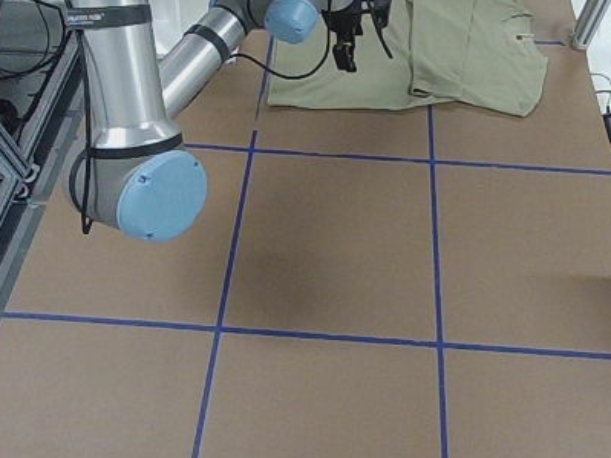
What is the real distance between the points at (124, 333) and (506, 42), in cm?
111.3
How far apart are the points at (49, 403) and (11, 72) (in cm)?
184.2
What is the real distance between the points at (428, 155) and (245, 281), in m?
0.479
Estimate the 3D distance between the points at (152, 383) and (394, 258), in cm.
48.9
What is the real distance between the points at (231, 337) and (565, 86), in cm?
96.3
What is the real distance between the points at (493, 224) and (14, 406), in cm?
92.5
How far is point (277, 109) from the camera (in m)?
1.314
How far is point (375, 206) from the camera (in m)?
1.165
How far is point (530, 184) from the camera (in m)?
1.198
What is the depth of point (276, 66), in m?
1.394
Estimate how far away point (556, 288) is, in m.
1.066
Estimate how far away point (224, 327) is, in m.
1.023
